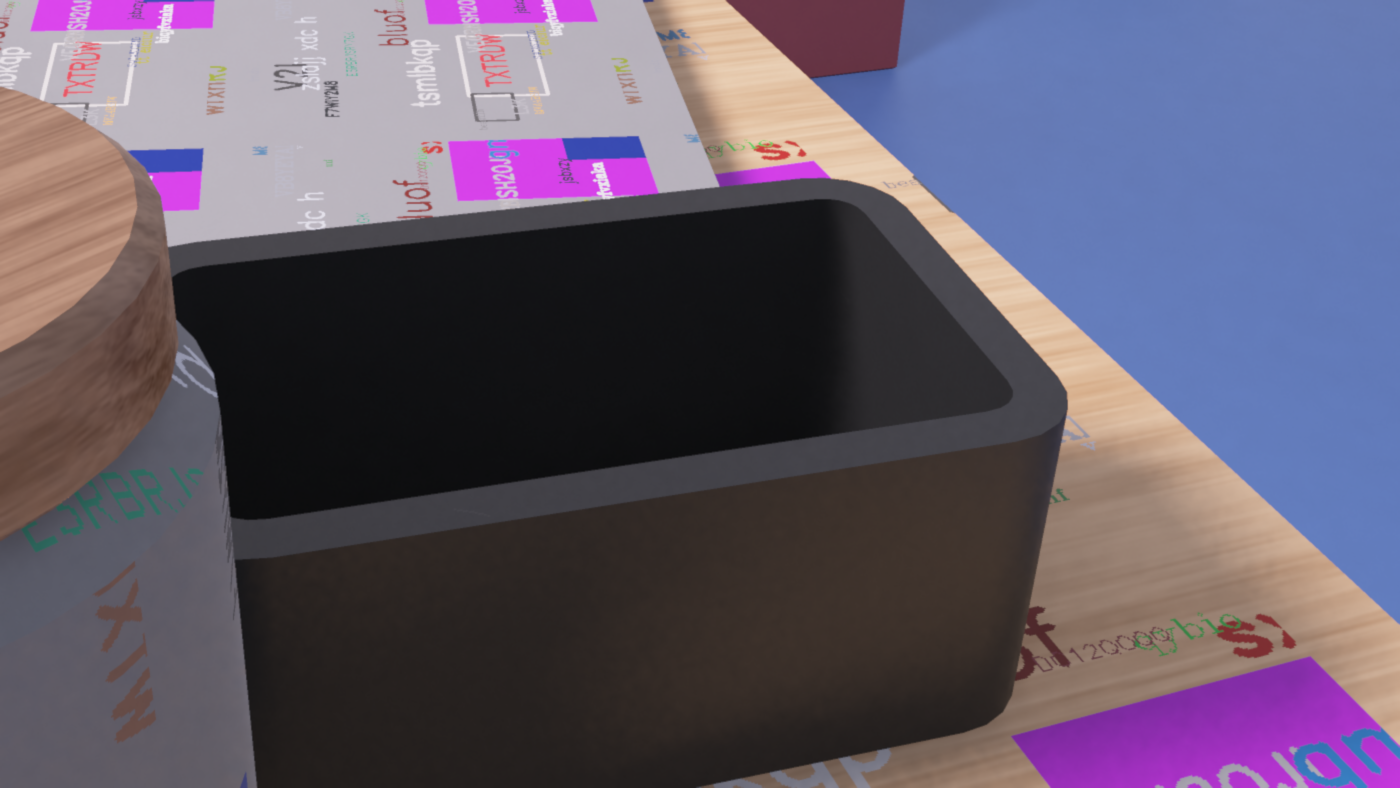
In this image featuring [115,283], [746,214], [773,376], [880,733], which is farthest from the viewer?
[773,376]

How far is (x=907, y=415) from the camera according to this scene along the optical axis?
31.2 centimetres

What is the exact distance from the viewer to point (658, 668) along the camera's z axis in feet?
0.867

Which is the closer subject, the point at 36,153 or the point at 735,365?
the point at 36,153

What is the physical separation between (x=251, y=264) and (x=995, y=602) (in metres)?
0.125

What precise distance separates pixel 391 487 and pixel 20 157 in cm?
17.1

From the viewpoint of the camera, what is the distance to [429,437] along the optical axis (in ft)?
1.056

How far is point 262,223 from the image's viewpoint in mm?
394

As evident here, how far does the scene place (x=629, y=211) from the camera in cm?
31.4

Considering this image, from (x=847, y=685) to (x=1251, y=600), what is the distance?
86 mm

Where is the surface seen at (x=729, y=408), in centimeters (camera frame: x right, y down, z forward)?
(0.5, 0.3, 34.0)

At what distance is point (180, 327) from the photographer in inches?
6.82

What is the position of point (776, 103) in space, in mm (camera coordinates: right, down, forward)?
(20, -74, 484)

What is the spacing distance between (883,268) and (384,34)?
8.35 inches

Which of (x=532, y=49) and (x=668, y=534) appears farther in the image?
(x=532, y=49)

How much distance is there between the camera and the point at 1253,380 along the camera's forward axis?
6.480ft

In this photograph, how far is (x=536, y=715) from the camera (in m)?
0.262
